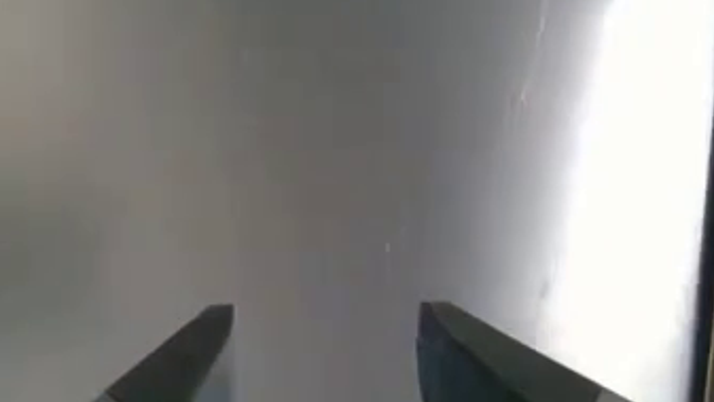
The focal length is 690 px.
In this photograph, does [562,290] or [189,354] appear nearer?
[189,354]

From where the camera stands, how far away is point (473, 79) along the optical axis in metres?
0.251

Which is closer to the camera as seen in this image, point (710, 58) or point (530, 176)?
point (530, 176)

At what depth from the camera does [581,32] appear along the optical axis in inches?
11.24

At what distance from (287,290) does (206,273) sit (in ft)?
0.093

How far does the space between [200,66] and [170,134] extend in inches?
0.81

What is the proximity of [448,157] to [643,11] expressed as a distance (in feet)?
0.416

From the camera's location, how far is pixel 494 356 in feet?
0.281

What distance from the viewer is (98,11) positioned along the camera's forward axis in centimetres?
16.7

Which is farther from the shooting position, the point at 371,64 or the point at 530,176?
the point at 530,176

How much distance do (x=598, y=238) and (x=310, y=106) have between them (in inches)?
6.11

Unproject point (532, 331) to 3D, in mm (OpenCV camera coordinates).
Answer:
(69, 52, 282)

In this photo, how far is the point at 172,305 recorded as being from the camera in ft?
0.607

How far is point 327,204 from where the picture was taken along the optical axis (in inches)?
8.49

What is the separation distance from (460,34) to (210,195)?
0.110 meters

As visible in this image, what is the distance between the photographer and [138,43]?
17.4cm

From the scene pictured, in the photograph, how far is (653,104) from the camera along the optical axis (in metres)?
0.319

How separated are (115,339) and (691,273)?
284mm

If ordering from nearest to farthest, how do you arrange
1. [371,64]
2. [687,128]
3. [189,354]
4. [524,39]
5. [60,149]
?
[189,354] < [60,149] < [371,64] < [524,39] < [687,128]

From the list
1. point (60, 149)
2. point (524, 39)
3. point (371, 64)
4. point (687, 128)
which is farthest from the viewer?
point (687, 128)

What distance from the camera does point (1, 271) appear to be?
6.16 inches

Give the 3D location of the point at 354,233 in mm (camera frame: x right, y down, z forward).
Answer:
(-1, 11, 223)

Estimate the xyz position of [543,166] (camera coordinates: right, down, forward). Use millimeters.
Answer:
(71, -13, 278)
